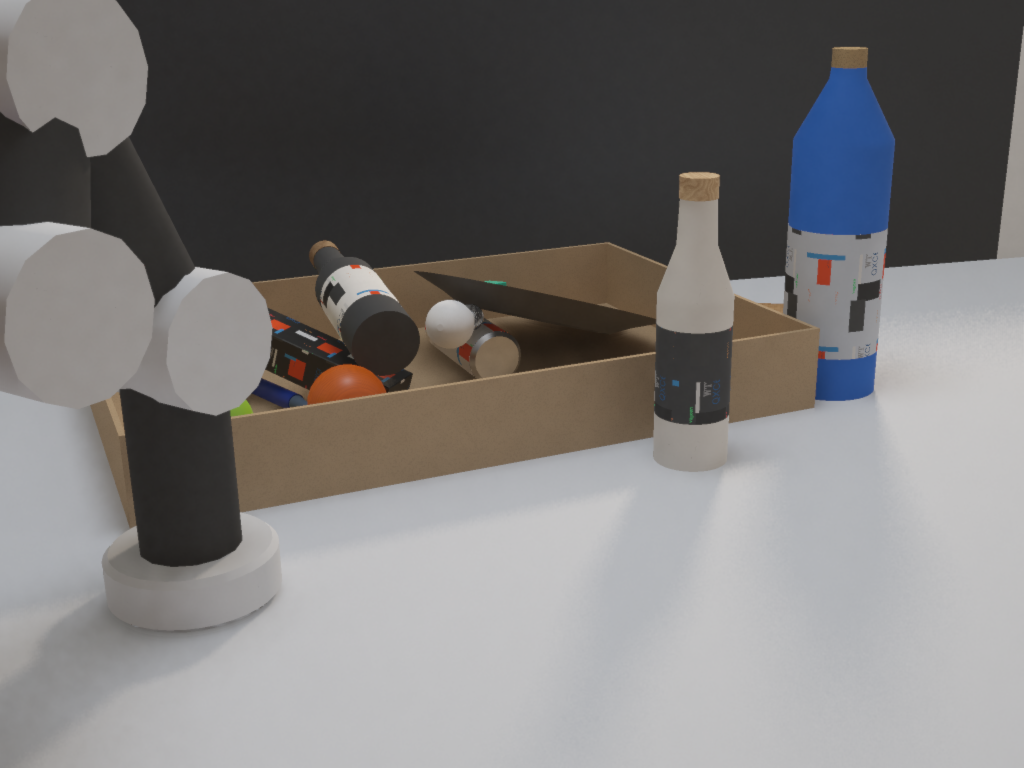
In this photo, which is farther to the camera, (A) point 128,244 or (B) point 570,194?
(B) point 570,194

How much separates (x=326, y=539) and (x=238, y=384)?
0.176 meters

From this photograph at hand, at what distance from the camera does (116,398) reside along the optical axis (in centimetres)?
115.2

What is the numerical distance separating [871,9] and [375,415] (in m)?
1.109

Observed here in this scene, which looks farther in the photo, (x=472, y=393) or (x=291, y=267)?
(x=291, y=267)

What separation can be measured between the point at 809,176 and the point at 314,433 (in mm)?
491

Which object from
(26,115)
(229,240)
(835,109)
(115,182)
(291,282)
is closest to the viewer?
(26,115)

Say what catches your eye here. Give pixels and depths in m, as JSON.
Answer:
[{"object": "plate", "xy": [537, 305], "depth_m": 1.137}]

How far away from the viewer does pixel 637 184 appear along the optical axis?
5.532ft

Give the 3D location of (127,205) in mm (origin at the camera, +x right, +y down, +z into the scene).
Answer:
(-208, -96, 659)

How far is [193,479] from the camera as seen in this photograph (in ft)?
2.429

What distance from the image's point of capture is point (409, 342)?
3.422ft

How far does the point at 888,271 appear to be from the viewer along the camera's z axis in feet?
5.201

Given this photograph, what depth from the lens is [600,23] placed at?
5.262 ft

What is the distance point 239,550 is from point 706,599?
11.76 inches

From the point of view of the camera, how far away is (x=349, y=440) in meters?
0.931

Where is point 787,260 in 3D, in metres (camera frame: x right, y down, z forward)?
(0.254, -0.114, 1.124)

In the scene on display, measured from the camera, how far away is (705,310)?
92.9 cm
